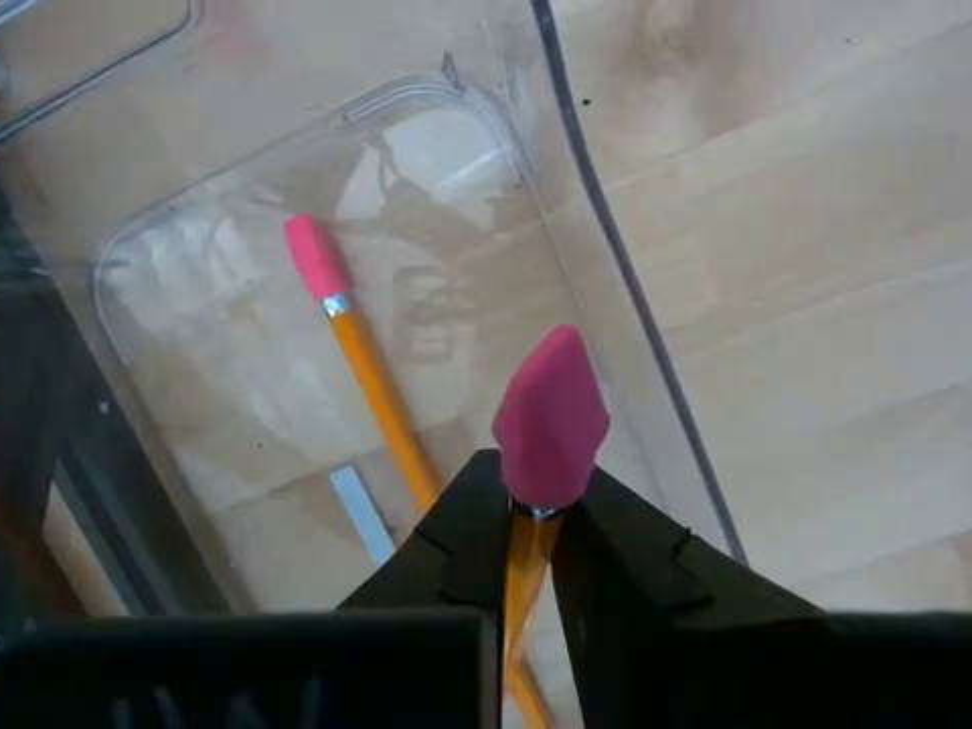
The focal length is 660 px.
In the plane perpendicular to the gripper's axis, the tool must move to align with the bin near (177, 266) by 0.103 m left and 0.015 m up.
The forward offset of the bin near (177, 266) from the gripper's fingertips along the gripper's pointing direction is 0.113 m.
